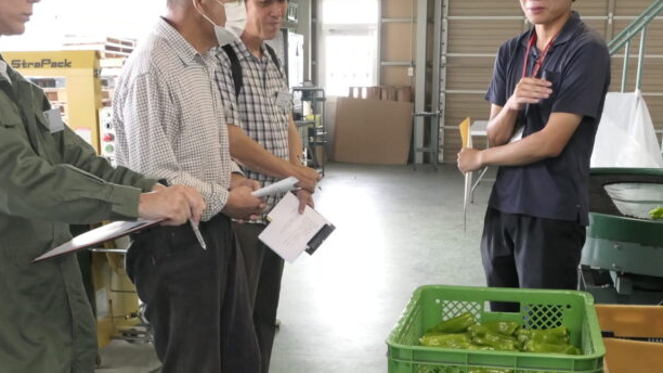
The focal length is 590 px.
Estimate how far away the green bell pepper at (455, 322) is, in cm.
128.4
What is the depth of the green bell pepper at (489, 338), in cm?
124.2
